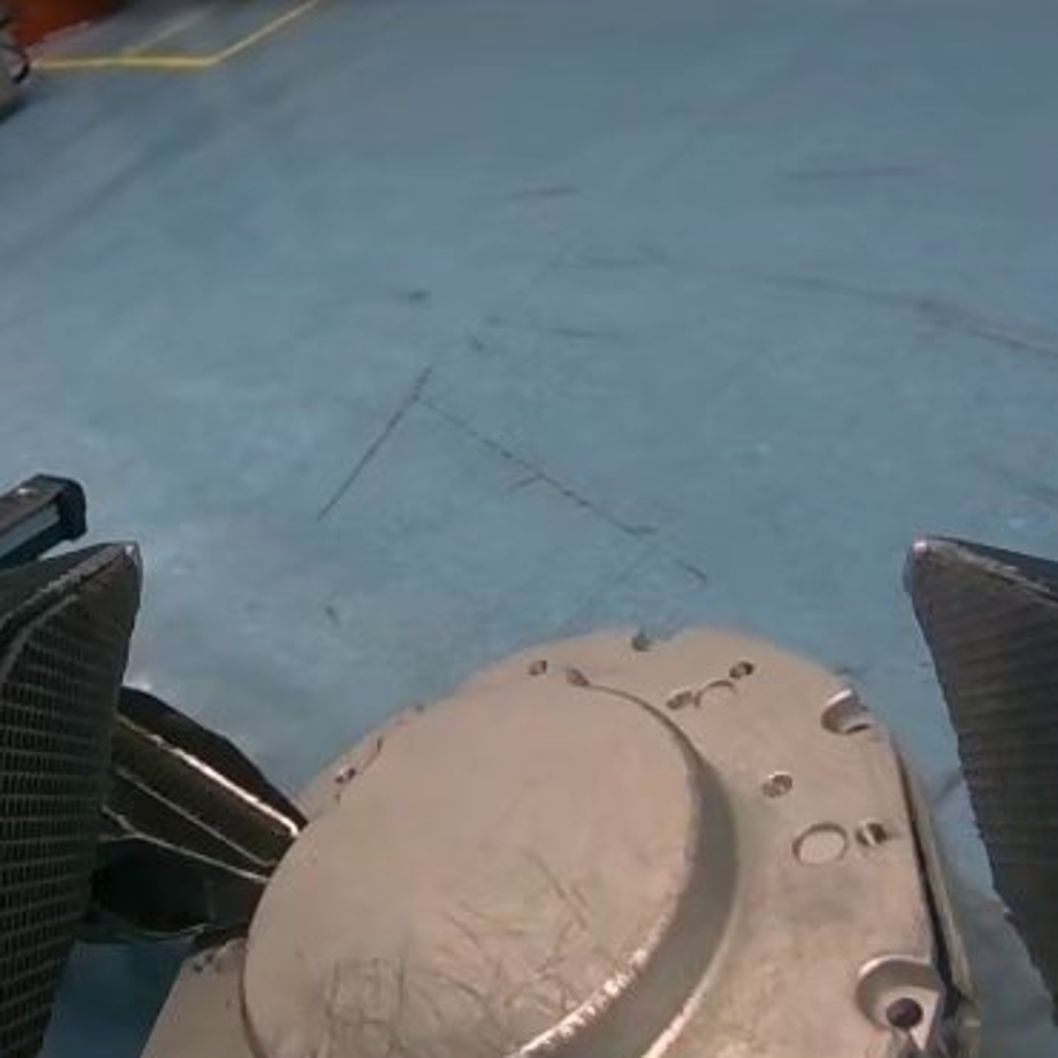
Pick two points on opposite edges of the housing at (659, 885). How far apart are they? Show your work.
Physical size ≈ 7.2 cm
Endpoints: (267, 885), (942, 885)
Size in the image = 942 − 267 = 675 px
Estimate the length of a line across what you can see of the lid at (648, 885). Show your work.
Physical size ≈ 7.2 cm
Endpoints: (267, 885), (945, 885)
Size in the image = 945 − 267 = 678 px
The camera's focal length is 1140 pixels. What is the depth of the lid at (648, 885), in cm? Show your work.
Depth = focal length × physical size / size in the image = 1140 × 7.2 / 678 = 12.1 cm
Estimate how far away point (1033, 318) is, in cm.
24.7
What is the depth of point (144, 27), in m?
0.911
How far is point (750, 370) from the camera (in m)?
0.269
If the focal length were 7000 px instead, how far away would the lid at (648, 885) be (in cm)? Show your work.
Depth = focal length × physical size / size in the image = 7000 × 7.2 / 678 = 74.3 cm
